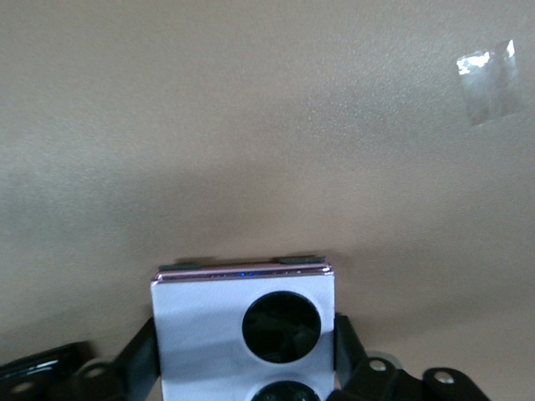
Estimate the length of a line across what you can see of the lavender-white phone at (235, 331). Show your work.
Physical size ≈ 7.3 cm
Edges: (156, 331), (333, 331)
Apparent size = 333 - 156 = 177 px
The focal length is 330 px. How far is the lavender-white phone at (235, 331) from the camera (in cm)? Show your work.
Distance = focal length × physical size / apparent size = 330 × 7.3 / 177 = 13.6 cm
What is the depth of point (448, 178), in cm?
14.1
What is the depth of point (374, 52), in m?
0.130
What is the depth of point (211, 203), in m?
0.137
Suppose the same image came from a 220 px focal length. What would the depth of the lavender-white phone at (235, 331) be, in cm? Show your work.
Distance = focal length × physical size / apparent size = 220 × 7.3 / 177 = 9.1 cm
